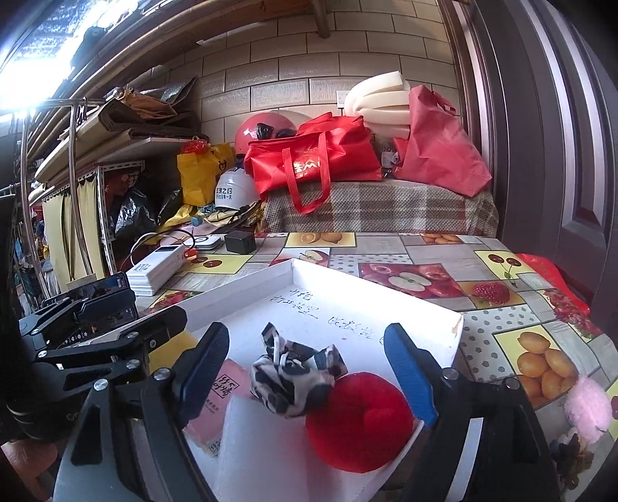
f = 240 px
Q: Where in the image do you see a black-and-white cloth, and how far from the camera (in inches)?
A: [293, 380], 5 inches
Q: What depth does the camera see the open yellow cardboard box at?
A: no open yellow cardboard box in view
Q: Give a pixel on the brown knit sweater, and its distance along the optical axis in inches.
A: brown knit sweater not visible
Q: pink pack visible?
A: yes
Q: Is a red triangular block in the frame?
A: no
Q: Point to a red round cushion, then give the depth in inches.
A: [359, 421], 4 inches
